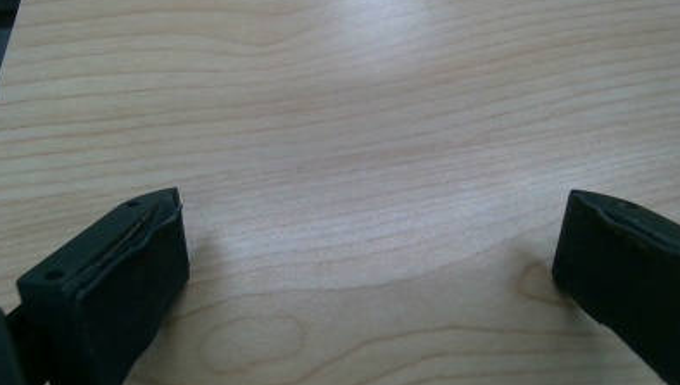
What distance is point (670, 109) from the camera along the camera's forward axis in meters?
0.124

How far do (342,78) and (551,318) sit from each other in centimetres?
9.4

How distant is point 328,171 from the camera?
113mm

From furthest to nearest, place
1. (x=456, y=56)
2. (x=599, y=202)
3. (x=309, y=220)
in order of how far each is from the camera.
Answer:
(x=456, y=56) > (x=309, y=220) > (x=599, y=202)

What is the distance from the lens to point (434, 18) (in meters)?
0.141

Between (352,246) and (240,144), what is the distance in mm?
48

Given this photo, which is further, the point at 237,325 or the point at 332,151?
the point at 332,151

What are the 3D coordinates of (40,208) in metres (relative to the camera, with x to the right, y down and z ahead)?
(-0.088, 0.005, 0.107)

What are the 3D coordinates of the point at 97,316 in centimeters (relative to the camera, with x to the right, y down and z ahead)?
(-3.9, 2.0, 5.9)

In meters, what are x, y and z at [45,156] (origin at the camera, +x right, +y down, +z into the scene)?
(-0.092, -0.011, 0.114)

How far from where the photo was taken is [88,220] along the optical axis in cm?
10.6

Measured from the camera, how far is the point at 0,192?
0.357 ft

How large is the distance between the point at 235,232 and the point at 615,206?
90 millimetres

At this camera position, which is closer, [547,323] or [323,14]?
[547,323]

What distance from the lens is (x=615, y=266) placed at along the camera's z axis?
0.072 meters

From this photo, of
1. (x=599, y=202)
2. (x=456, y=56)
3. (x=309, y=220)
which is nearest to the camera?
(x=599, y=202)

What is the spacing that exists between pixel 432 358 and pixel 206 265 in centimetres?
6.3

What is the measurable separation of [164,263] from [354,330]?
0.158 ft

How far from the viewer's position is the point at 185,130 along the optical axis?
11.9 centimetres

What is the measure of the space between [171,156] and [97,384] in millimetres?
71

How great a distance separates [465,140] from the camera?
0.388 feet

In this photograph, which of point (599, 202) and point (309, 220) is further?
point (309, 220)

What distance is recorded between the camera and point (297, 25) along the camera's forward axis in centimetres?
13.8
